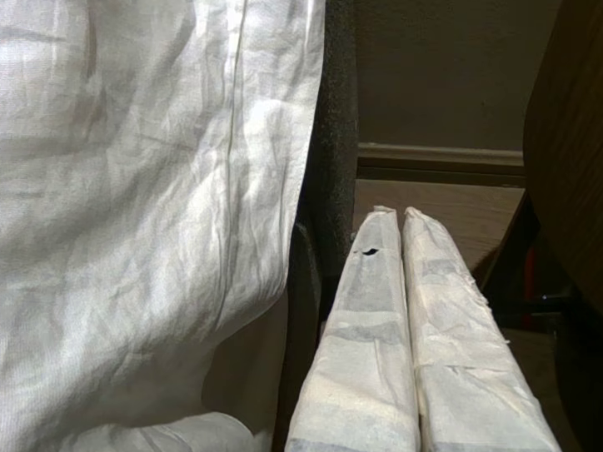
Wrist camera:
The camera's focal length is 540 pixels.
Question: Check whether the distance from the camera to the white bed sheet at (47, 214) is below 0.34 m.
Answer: yes

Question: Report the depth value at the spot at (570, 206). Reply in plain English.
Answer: About 0.309 m.

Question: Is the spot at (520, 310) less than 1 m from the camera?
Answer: yes

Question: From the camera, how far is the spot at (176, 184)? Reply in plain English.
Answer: 0.210 m or so.

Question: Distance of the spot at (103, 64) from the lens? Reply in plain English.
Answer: 0.190 m.

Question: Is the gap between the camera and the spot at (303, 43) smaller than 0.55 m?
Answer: yes

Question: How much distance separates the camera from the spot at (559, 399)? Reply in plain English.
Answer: Depth: 0.717 m.

